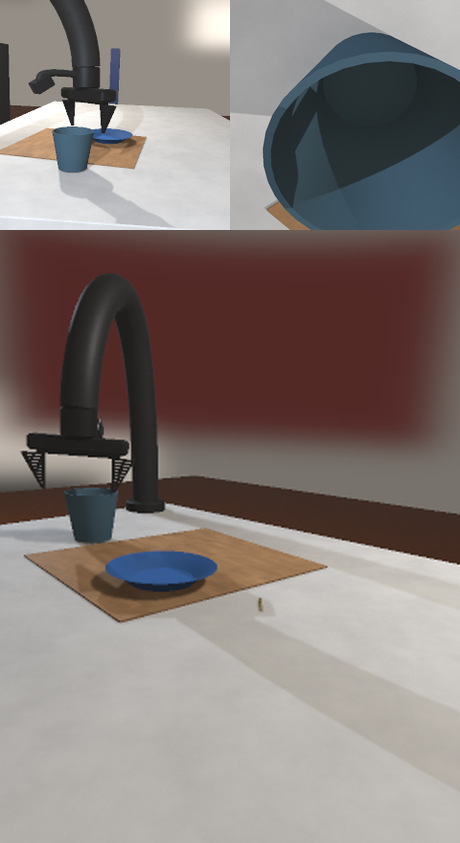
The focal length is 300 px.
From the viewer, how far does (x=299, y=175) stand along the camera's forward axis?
0.135 m

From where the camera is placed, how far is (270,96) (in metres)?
0.192

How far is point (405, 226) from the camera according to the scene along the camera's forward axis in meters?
0.136

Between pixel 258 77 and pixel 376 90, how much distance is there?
0.075 meters

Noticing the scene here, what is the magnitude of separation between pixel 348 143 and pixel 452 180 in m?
0.064

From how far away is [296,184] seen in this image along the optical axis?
0.429 ft

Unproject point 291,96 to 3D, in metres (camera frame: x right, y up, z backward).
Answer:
(-0.018, 0.006, -0.098)

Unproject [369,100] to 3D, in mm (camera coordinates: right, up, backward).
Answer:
(15, 9, -185)

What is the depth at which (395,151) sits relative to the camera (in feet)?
0.562

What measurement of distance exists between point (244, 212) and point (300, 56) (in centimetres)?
14.5

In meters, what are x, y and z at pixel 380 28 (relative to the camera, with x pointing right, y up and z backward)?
(0.020, 0.049, -0.171)

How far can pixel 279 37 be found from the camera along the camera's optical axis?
0.570 feet

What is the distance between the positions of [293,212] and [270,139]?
3.7cm

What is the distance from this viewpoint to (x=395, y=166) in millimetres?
163

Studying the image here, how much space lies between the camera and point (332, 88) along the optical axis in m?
0.182

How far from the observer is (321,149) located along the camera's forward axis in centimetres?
16.0
